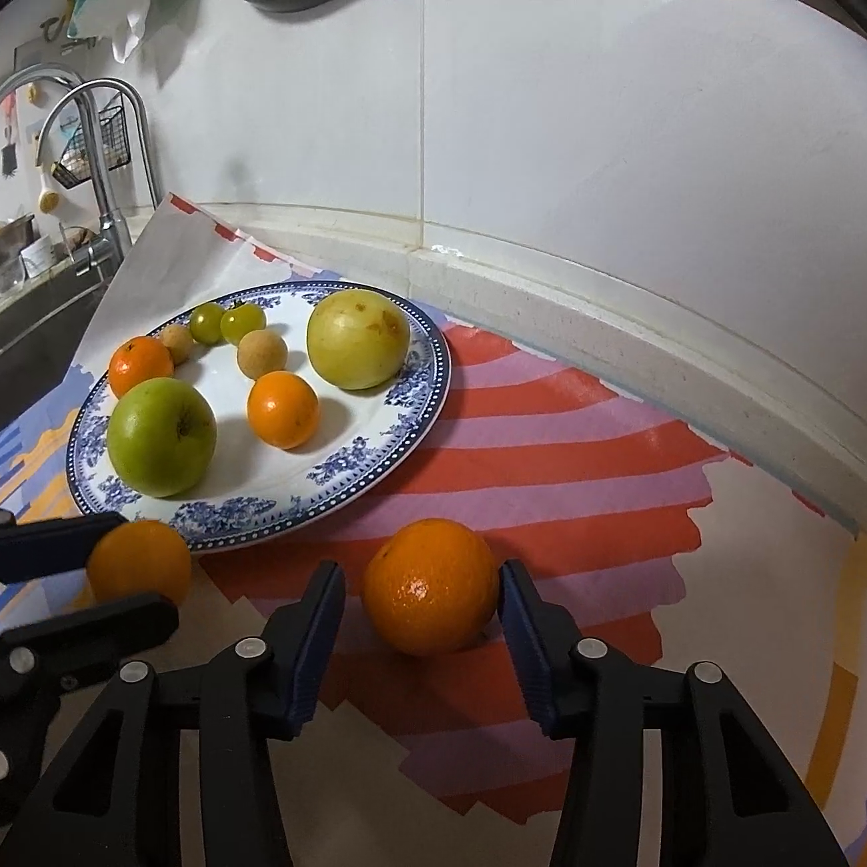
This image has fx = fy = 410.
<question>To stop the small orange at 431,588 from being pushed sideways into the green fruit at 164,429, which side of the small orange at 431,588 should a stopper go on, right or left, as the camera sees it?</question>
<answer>left</answer>
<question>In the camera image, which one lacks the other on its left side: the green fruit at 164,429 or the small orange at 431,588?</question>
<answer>the green fruit</answer>
